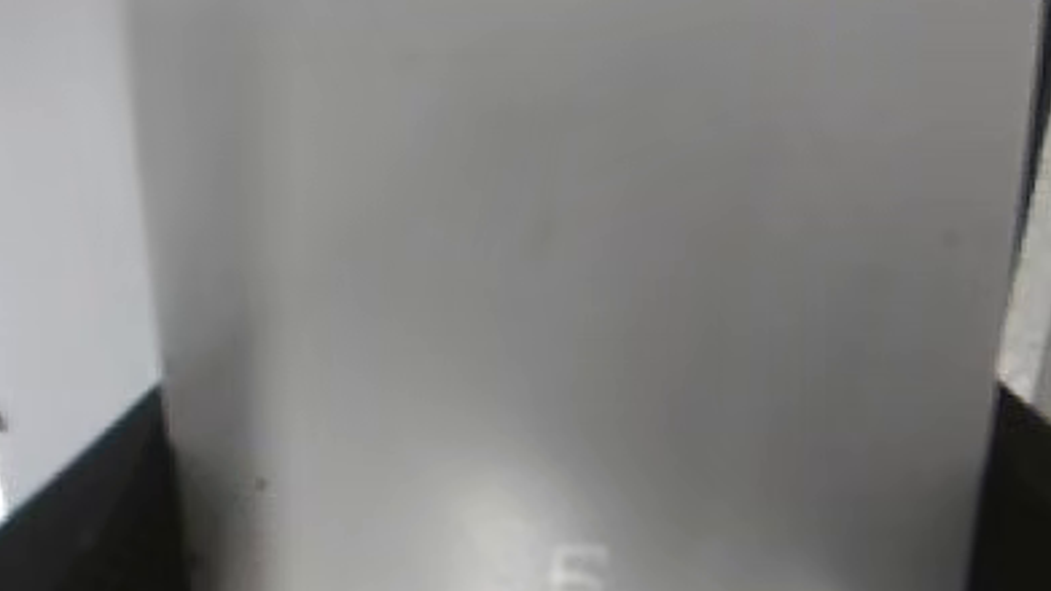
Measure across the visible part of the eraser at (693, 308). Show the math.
Real span ~ 6.1 cm
Opposite edges: (159, 308), (1003, 308)
Apparent span = 1003 - 159 = 844 px
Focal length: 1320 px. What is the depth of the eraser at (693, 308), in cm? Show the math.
Depth = focal length * real span / apparent span = 1320 * 6.1 / 844 = 9.5 cm
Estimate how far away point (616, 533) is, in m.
0.099
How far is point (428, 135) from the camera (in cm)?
9.1
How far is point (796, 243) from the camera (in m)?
0.093
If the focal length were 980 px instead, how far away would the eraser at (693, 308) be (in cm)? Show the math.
Depth = focal length * real span / apparent span = 980 * 6.1 / 844 = 7.1 cm
